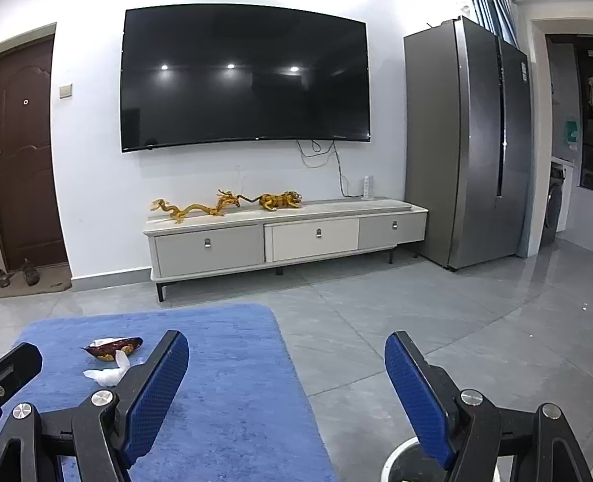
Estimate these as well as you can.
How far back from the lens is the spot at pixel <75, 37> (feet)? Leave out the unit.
4
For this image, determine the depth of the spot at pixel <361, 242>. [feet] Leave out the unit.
6
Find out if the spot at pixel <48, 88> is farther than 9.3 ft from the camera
No
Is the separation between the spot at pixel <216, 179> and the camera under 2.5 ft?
No
